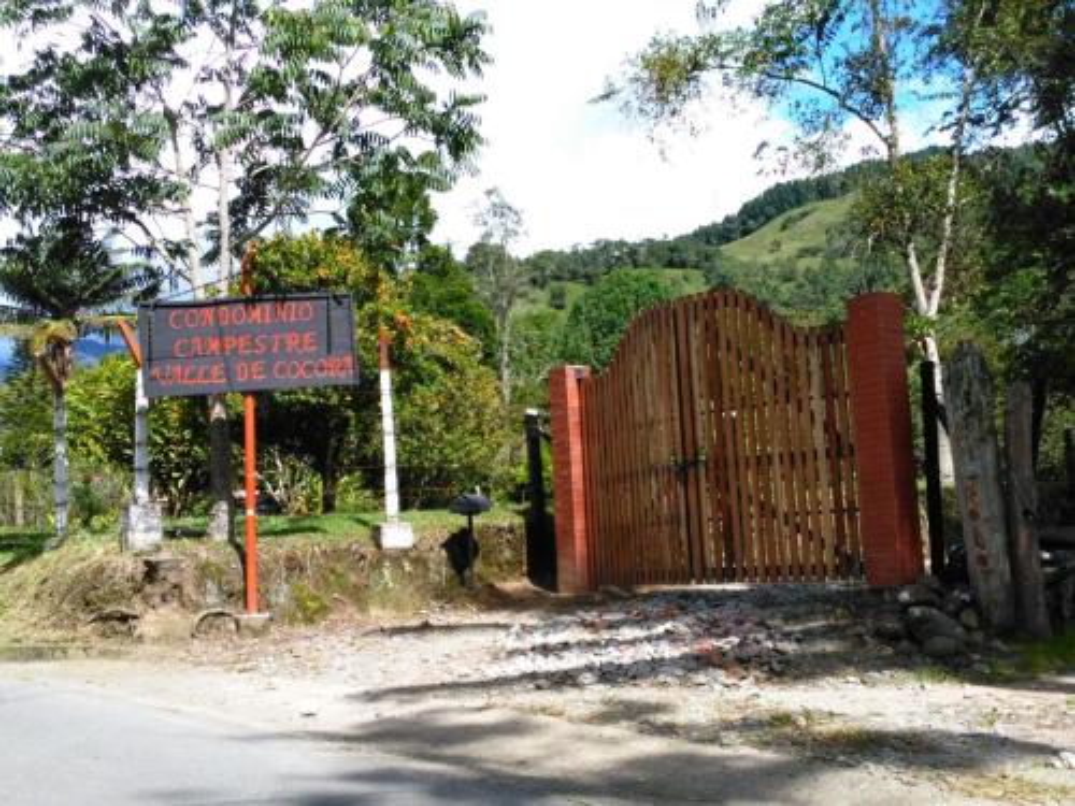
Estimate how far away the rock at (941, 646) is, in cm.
831.2
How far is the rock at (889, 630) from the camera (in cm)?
862.5
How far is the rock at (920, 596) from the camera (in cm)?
878.5
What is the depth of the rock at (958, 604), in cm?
875.0
